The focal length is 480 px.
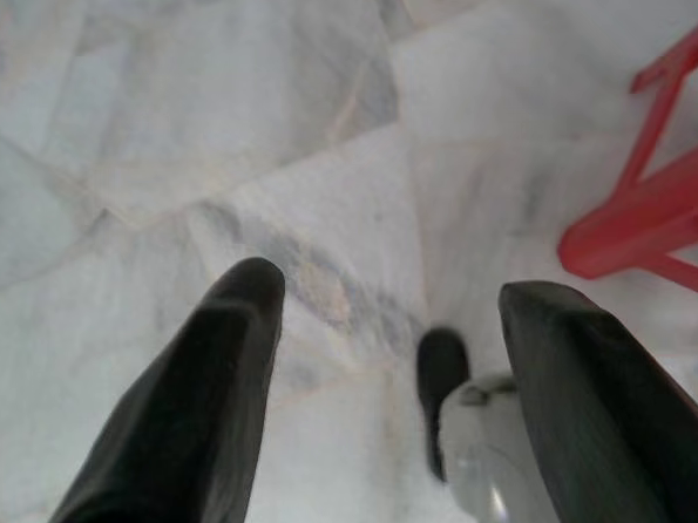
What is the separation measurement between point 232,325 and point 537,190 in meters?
0.673

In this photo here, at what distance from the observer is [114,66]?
2.661 ft

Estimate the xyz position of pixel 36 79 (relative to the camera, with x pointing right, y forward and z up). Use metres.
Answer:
(-0.538, 0.827, 0.315)

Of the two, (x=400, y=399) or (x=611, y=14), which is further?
(x=611, y=14)

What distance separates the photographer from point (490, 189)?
677mm

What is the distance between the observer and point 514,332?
0.315 feet

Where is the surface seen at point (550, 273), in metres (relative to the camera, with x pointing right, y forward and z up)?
(0.276, 0.646, -0.017)

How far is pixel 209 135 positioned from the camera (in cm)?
74.2

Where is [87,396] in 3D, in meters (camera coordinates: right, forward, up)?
(-0.370, 0.678, -0.192)

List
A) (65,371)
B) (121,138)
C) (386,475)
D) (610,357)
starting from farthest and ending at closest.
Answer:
(121,138)
(65,371)
(386,475)
(610,357)

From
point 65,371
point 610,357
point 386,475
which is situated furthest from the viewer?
point 65,371

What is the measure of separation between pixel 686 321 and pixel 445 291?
321mm

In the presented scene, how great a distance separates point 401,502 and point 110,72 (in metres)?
0.811

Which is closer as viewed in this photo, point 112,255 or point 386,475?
point 386,475

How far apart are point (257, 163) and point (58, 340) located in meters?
0.390

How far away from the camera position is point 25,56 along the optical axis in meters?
0.839

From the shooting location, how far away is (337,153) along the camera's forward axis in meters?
0.709

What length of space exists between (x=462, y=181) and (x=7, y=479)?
76.2cm

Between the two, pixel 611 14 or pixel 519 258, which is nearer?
pixel 519 258

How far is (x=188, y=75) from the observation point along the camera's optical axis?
781 millimetres

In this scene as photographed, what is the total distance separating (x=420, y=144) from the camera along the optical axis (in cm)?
70.0

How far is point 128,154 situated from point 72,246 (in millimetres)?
167

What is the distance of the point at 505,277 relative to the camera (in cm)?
64.9
